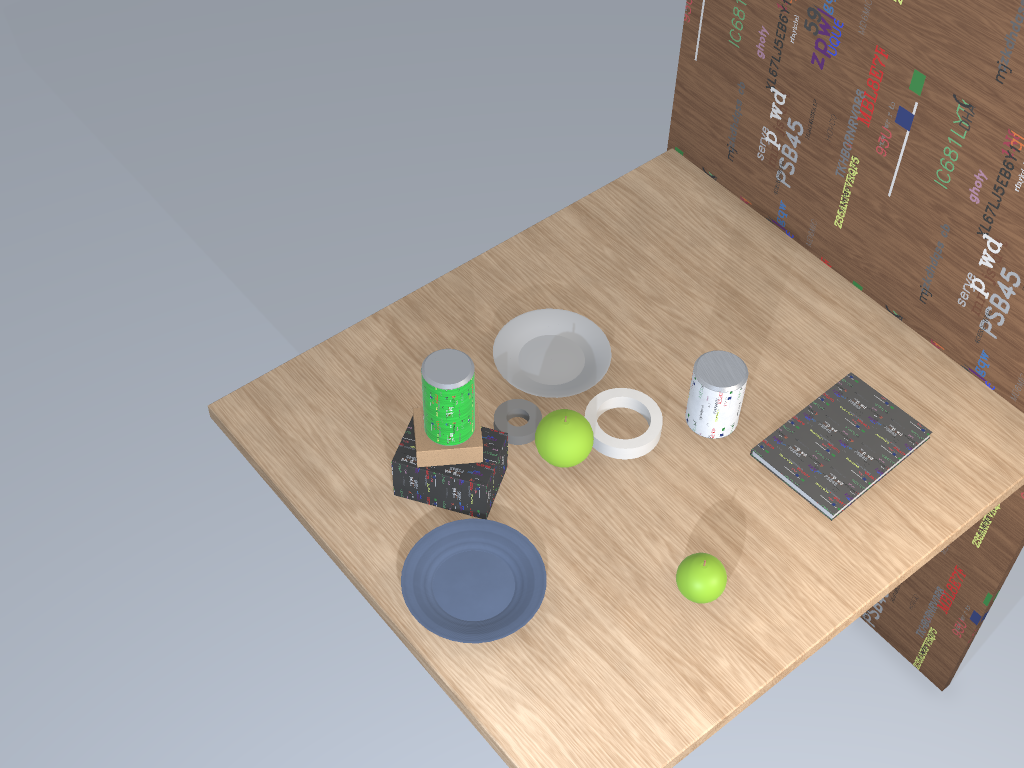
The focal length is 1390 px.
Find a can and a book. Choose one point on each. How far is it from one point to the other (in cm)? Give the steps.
Can: pixel (716, 394), depth ≈ 187.0 cm
Book: pixel (840, 445), depth ≈ 192.6 cm
Difference in the image plane ≈ 19.3 cm
Depth difference = 192.6 - 187.0 = 5.6 cm
Distance = √(difference in the image plane² + depth difference²) = √(19.3² + 5.6²) = 20.1 cm
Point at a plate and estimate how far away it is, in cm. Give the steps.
Location: (473, 581)
Opposite edges: (401, 581), (546, 581)
Apparent size = 546 - 401 = 145 px
Real size ≈ 18.4 cm
Depth = focal length × real size / apparent size = 1390 × 18.4 / 145 = 176.4 cm
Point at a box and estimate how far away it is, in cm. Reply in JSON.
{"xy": [453, 480], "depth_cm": 180.7}
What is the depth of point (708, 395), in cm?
187.7
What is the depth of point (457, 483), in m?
1.809
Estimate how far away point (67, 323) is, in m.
3.029
